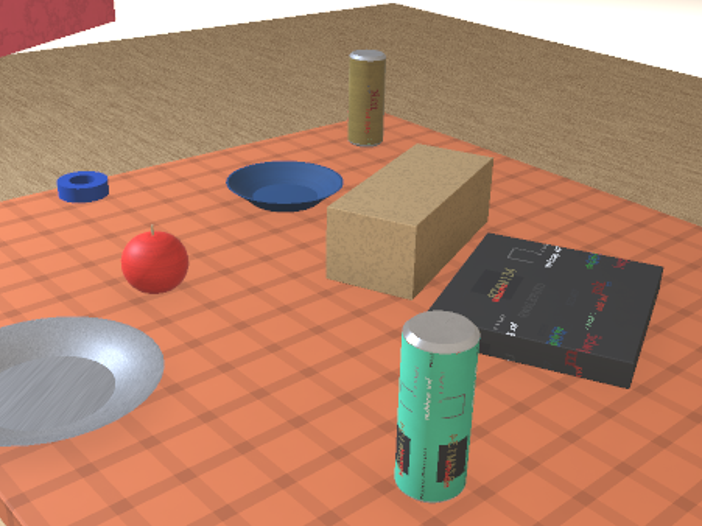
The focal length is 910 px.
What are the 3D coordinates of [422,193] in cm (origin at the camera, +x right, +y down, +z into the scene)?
(7.7, -7.4, 96.9)

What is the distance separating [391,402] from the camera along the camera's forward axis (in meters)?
0.769

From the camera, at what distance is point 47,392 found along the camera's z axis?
0.767m

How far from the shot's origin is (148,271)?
897 mm

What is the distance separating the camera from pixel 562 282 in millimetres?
912

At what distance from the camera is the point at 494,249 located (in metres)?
0.977

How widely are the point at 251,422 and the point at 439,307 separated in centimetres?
22.1

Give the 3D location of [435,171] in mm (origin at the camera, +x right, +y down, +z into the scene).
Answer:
(95, -103, 1029)

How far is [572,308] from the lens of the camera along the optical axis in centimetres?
86.3

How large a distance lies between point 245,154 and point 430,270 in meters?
0.450

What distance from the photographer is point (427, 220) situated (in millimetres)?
916

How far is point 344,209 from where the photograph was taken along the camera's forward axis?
927 mm

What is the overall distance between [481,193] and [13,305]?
0.522 meters

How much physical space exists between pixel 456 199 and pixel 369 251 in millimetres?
125

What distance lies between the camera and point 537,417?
0.752 m

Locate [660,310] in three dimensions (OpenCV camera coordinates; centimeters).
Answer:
(31.7, 4.8, 92.1)
